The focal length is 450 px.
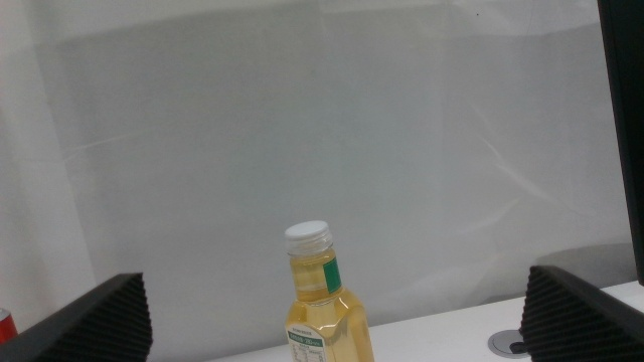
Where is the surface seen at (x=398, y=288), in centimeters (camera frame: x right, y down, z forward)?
(10.5, 14.8, 62.4)

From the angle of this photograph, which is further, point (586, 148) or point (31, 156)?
point (586, 148)

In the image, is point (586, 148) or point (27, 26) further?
point (586, 148)

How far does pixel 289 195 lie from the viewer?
580 mm

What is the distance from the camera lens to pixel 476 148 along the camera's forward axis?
59.8 centimetres

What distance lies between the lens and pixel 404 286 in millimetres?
624

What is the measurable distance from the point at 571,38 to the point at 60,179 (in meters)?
0.66

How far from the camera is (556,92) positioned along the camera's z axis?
23.39 inches

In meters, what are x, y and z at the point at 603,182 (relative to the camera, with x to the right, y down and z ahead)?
(0.385, 0.003, 0.628)

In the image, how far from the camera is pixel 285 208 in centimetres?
58.3

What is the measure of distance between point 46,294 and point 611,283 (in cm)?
76.5

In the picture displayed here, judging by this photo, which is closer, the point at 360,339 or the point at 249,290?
the point at 360,339

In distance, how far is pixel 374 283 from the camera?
61.8 cm

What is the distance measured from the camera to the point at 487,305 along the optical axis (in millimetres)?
603

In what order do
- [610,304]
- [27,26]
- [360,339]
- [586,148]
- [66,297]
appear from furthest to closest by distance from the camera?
1. [586,148]
2. [66,297]
3. [27,26]
4. [360,339]
5. [610,304]

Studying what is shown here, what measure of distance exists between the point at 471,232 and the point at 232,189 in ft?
1.06

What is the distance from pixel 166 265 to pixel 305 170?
0.705 feet

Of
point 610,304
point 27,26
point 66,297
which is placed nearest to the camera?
point 610,304

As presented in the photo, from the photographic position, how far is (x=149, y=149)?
0.55m

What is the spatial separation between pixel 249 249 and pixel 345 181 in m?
0.15

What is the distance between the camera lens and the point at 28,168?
542mm

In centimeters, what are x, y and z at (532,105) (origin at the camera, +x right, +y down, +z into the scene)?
(27.3, -9.7, 59.4)

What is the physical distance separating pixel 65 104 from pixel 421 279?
497mm
